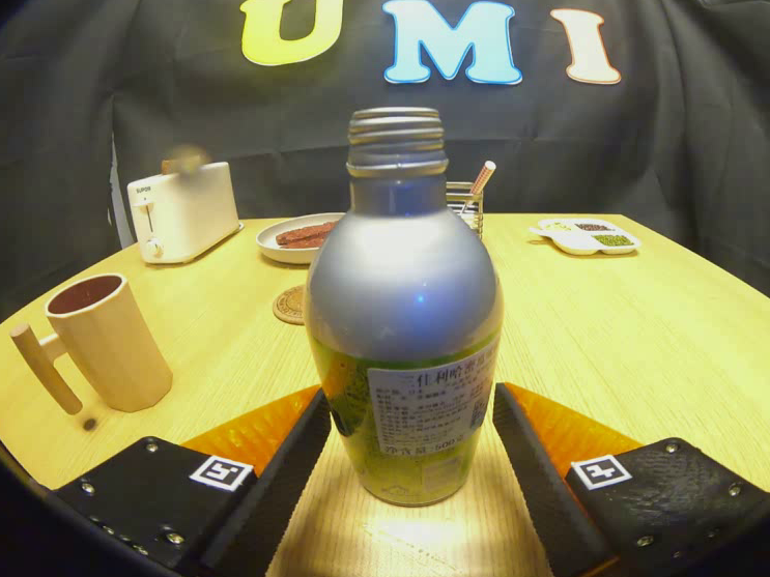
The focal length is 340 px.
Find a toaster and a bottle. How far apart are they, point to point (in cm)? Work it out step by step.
Toaster: at (183, 209), depth ≈ 46.5 cm
Bottle: at (405, 316), depth ≈ 8.4 cm
Difference across the image ≈ 39.6 cm
Depth difference = 46.5 - 8.4 = 38.1 cm
Total distance = √(difference across the image² + depth difference²) = √(39.6² + 38.1²) = 55.0 cm
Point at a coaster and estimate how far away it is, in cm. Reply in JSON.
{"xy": [291, 304], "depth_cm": 33.6}
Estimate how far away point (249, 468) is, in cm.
6.8
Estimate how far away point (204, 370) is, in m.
0.236
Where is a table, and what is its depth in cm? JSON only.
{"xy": [674, 338], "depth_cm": 22.4}
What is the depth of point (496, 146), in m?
0.729
